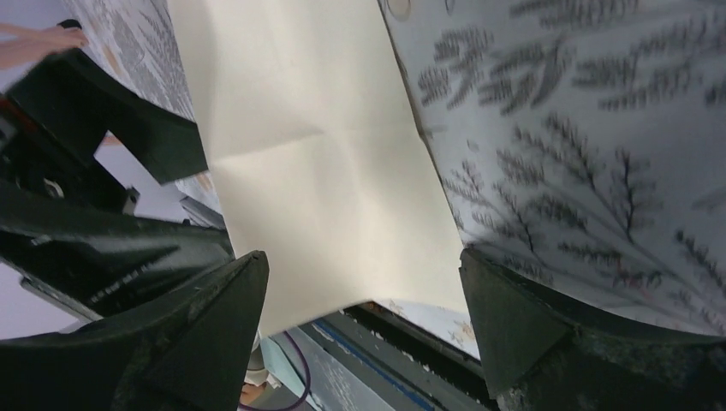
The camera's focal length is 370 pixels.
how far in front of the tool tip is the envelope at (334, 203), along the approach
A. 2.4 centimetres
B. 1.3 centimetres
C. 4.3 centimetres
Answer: C.
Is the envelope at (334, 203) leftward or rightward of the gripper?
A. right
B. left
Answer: B.
